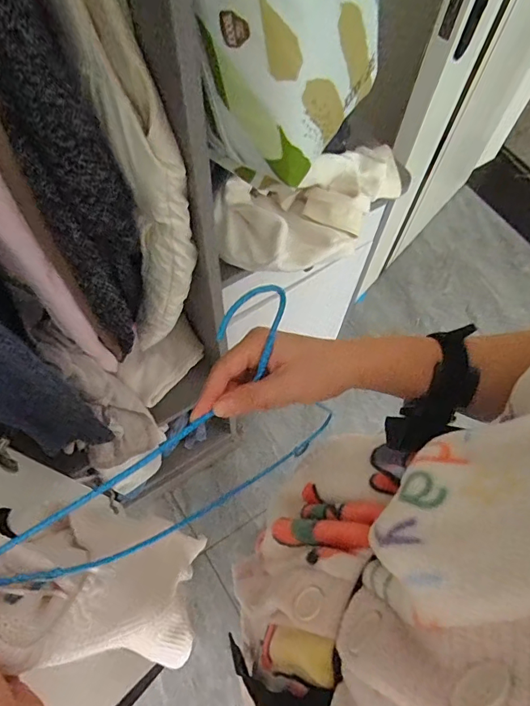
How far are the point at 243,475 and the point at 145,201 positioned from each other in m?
1.00

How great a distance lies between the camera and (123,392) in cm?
82.6

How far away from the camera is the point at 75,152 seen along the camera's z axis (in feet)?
1.27

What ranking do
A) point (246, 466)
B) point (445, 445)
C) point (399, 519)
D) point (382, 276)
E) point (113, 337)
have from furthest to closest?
point (382, 276) → point (246, 466) → point (113, 337) → point (445, 445) → point (399, 519)

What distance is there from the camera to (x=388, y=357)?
35.9 centimetres

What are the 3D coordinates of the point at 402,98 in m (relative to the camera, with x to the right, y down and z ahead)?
(0.386, -0.711, 1.308)

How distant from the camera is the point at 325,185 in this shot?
0.69 m

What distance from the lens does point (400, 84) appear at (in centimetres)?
124.6

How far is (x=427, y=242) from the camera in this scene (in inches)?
67.70

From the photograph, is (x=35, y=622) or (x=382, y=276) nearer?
(x=35, y=622)

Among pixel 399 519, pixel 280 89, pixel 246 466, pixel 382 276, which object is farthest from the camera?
pixel 382 276

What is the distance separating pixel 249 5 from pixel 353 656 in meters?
0.43

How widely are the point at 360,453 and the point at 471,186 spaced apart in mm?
1771

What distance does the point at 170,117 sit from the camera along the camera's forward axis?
415 mm

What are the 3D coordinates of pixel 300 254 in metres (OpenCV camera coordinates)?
(0.051, -0.140, 0.654)

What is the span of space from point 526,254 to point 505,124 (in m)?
0.75

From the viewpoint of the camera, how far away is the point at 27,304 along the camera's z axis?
23.97 inches

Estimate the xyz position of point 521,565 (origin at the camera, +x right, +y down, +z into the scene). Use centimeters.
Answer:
(10.1, 8.4, 17.3)

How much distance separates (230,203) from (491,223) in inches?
58.59

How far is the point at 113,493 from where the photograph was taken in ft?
3.65

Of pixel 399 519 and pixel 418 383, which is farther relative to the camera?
pixel 418 383

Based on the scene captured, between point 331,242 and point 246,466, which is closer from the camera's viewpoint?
point 331,242

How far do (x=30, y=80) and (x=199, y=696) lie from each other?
1.31 metres
